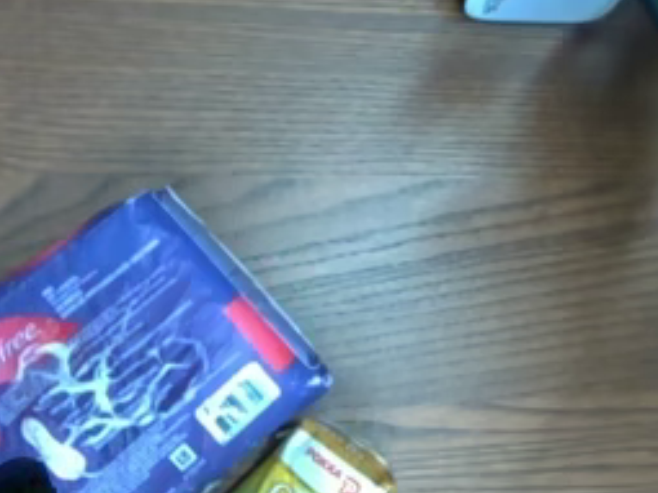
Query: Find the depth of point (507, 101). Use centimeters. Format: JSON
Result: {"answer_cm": 46.3}
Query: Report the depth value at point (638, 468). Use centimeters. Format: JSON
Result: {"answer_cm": 45.1}
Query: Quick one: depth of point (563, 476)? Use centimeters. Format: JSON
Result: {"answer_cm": 44.6}
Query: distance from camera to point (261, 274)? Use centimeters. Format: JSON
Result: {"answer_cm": 43.9}
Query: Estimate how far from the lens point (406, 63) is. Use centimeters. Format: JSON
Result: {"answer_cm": 45.9}
